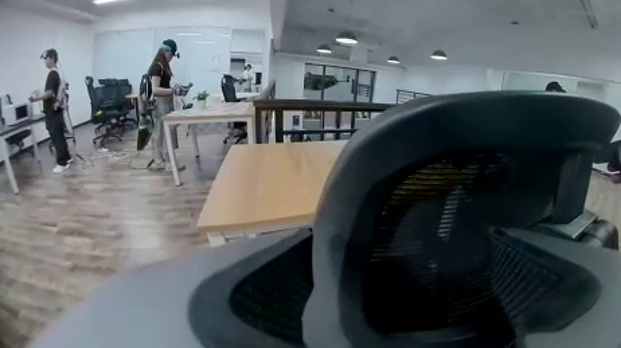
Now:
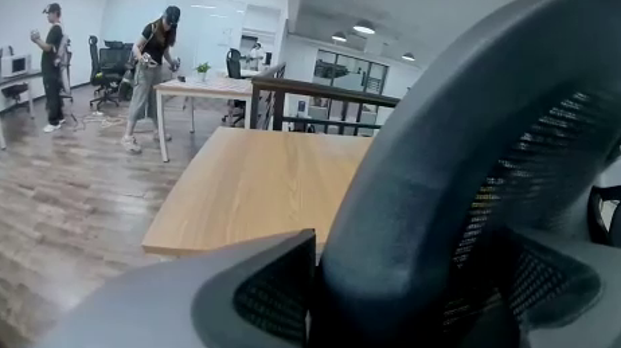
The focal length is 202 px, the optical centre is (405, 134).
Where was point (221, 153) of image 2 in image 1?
[241, 164]
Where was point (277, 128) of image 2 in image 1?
[279, 141]
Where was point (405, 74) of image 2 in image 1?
[392, 77]
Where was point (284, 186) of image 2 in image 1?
[296, 180]
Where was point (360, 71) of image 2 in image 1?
[349, 79]
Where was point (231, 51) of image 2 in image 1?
[225, 77]
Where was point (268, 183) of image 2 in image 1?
[284, 179]
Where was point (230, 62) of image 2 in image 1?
[225, 87]
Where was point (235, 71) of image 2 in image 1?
[231, 95]
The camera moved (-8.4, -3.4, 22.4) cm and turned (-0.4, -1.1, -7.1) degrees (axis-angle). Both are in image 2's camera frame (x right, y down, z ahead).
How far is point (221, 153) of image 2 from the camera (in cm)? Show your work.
Match in image 1: (241, 164)
Lens distortion: too large to triangulate
Depth: about 63.4 cm
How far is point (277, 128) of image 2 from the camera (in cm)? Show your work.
Match in image 1: (279, 141)
Lens distortion: too large to triangulate
Depth: about 116.3 cm
